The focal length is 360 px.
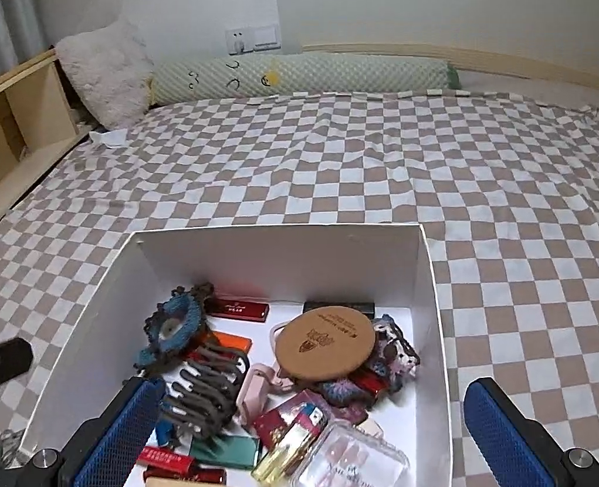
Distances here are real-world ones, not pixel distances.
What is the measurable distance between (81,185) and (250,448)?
0.694 metres

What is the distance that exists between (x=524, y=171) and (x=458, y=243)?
263 mm

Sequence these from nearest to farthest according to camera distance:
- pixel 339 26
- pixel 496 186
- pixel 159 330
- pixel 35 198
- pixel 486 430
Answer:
pixel 486 430, pixel 159 330, pixel 496 186, pixel 35 198, pixel 339 26

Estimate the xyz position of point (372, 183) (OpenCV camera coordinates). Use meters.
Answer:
(0.118, -0.099, 0.576)

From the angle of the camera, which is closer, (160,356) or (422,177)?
(160,356)

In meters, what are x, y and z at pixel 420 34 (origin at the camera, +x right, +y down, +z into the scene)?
(0.354, -0.640, 0.917)

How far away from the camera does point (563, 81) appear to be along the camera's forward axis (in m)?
0.881

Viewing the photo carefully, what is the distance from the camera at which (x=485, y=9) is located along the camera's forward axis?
0.811 m

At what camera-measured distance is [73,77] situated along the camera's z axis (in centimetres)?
77.2

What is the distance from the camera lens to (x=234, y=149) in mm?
746

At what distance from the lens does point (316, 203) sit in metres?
0.550

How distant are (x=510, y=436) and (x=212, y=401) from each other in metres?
0.270

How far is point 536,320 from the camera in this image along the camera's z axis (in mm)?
346

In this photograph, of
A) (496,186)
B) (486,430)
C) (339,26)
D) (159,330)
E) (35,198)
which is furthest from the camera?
(339,26)

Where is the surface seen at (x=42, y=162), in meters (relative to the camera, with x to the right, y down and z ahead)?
(-0.717, -0.243, 0.810)

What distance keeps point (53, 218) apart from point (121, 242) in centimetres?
23.3

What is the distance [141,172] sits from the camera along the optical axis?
2.329 feet

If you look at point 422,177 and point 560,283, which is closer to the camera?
point 560,283

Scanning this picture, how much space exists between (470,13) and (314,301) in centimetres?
100.3

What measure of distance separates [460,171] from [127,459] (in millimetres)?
633

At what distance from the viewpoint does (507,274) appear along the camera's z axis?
403 mm

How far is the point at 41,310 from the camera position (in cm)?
45.0
